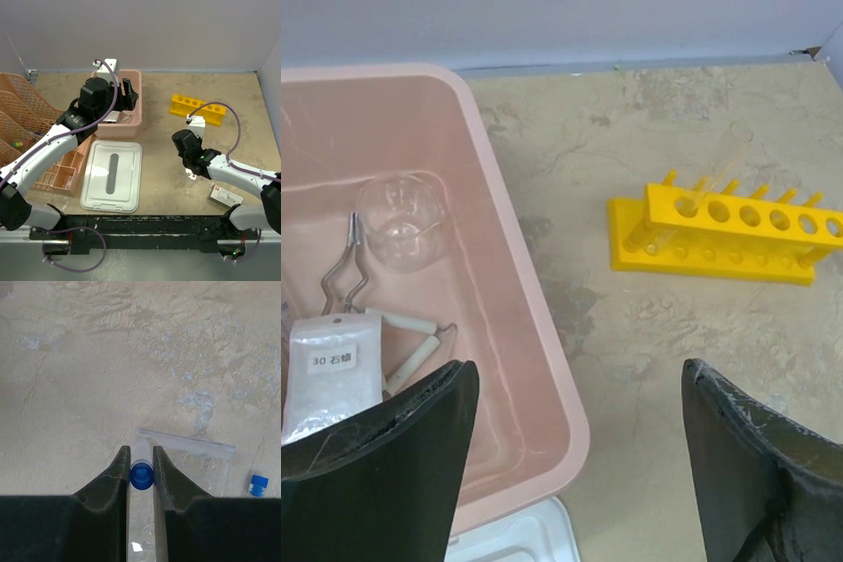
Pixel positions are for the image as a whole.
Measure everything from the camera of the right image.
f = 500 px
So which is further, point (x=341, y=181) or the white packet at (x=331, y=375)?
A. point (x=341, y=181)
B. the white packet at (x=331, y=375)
A. point (x=341, y=181)
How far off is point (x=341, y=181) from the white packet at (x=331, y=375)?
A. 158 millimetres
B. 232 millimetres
A. 158 millimetres
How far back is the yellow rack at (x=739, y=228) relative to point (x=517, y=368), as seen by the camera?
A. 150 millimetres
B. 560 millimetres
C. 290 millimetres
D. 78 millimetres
D. 78 millimetres
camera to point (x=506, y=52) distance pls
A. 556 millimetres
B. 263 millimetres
A. 556 millimetres
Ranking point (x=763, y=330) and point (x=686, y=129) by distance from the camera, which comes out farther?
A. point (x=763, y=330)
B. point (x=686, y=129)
B. point (x=686, y=129)
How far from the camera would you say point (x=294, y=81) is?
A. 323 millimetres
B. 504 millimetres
A. 323 millimetres
